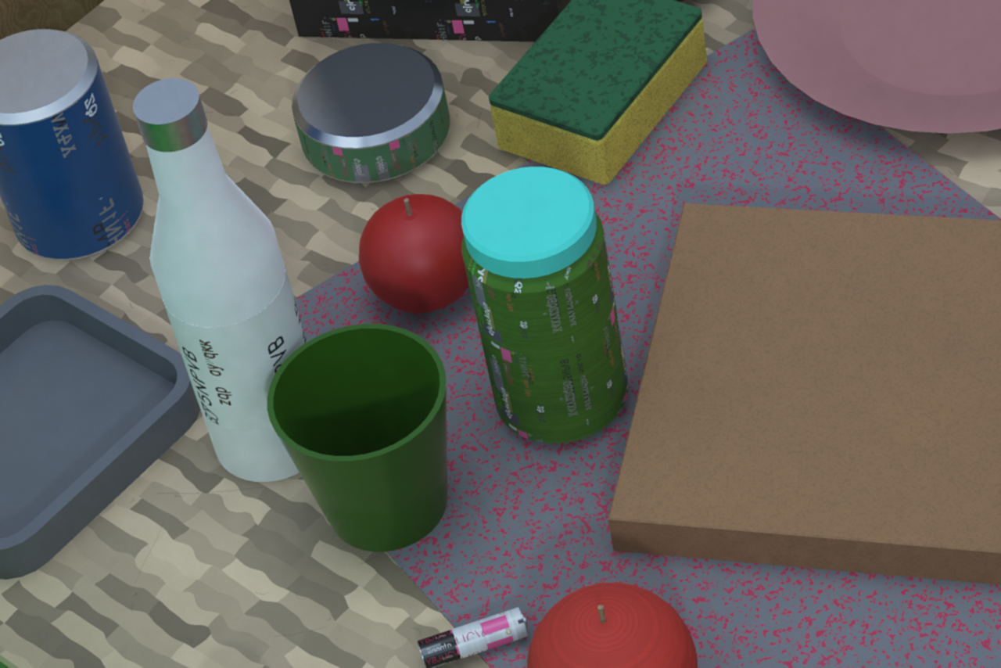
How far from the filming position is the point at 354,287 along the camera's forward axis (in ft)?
4.547

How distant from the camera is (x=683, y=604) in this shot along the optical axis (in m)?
1.215

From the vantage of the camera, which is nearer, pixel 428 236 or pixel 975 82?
pixel 428 236

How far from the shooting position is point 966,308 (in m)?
1.280

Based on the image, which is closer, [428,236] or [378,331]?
[378,331]

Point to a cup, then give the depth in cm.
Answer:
(363, 414), 127.9 cm

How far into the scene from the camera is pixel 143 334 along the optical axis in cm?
135.3

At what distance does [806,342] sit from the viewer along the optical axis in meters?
1.279

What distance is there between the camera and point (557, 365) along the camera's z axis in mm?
1243

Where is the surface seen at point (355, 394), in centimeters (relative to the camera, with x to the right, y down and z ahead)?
(-7.1, 3.0, 127.1)

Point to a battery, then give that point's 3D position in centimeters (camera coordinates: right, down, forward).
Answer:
[473, 638], at (-1.2, 14.1, 120.3)

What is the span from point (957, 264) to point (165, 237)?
396 mm

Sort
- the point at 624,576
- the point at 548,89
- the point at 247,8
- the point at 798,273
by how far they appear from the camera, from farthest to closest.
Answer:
the point at 247,8 > the point at 548,89 > the point at 798,273 > the point at 624,576

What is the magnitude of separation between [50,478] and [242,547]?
0.378 feet

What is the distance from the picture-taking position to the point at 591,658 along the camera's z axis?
1120mm

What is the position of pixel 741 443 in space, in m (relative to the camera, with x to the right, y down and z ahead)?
(0.115, 0.052, 1.242)

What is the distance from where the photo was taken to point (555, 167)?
1422mm

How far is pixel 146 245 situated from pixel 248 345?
222mm

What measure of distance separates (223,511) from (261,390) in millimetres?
77
